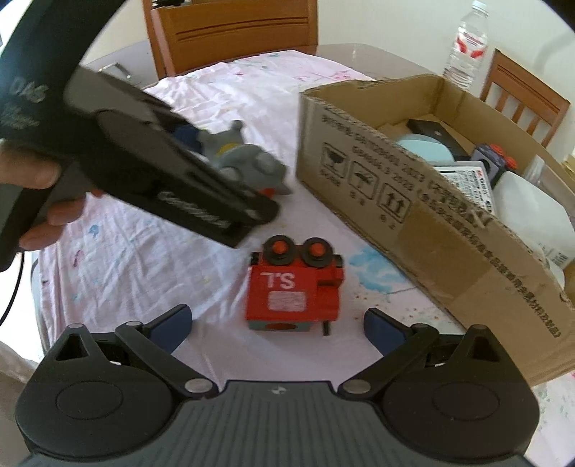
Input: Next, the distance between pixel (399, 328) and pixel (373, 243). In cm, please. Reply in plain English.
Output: Measured point to point, pixel (399, 328) and pixel (373, 243) are 8.7 cm apart.
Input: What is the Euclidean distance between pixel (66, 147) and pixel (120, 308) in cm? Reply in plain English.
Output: The Euclidean distance from pixel (66, 147) to pixel (120, 308) measures 11.3 cm.
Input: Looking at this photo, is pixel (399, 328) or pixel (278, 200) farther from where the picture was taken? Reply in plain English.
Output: Of pixel (399, 328) and pixel (278, 200), the one sitting further away is pixel (278, 200).
